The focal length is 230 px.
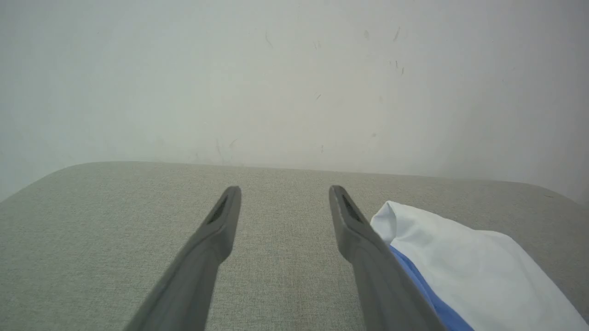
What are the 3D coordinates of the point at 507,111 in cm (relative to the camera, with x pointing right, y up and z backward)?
(55.0, 12.3, -55.7)

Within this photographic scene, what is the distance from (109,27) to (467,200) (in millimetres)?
739

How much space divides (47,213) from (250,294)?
0.297 meters

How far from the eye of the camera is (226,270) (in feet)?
0.713

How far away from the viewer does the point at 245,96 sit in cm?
52.2

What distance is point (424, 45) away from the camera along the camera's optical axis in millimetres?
477

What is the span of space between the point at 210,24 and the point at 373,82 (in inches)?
14.53

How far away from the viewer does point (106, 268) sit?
211 mm

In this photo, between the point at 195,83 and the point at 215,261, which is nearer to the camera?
the point at 215,261

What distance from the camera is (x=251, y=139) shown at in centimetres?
57.4

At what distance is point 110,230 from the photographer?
0.844 feet

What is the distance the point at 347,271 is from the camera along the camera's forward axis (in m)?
0.225

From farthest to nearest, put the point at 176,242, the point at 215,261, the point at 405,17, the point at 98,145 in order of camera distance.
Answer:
the point at 98,145, the point at 405,17, the point at 176,242, the point at 215,261

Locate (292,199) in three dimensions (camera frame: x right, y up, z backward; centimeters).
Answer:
(-0.1, -5.8, -33.3)

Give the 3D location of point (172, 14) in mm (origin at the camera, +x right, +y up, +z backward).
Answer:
(-238, 288, -437)

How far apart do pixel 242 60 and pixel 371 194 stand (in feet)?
1.233

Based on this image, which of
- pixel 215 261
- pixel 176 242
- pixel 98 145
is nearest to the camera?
pixel 215 261

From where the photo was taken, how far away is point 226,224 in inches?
3.07

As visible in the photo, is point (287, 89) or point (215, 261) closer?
point (215, 261)

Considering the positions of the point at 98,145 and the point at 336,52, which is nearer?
the point at 336,52

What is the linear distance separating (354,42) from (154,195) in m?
0.470

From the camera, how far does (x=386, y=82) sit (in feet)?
1.683

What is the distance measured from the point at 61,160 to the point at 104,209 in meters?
0.487
